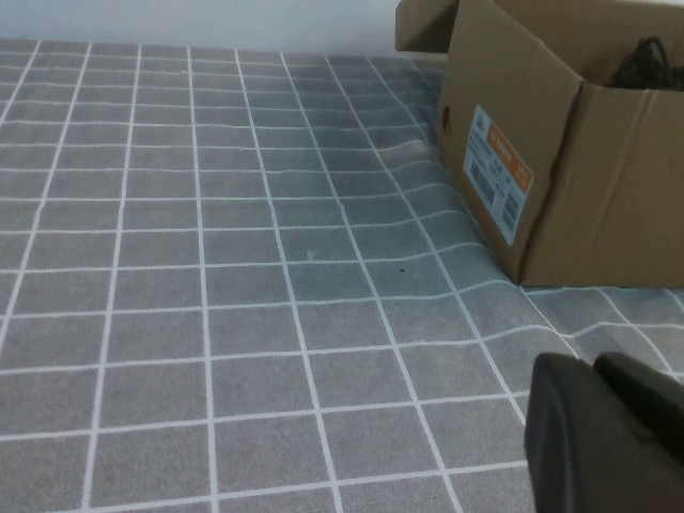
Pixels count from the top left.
Based on this photo, what's the distance between the surface at (294, 124) and the surface at (160, 473) (mm)?
=> 355
how far away is the surface at (633, 461) from the camera in this shot
Answer in mm.
=> 79
Between the surface at (286, 82) and the surface at (576, 347), which is at greater depth?
=> surface at (286, 82)
What distance separates the surface at (46, 402) from the camera (mm)?
=> 283
How far does the surface at (160, 473) lie from the point of view of this shot (mm)?
=> 260
How far away from the viewer does the surface at (294, 124) sit (mm)?
=> 548
How far back from the lens is the surface at (232, 403) (mm)?
=> 293
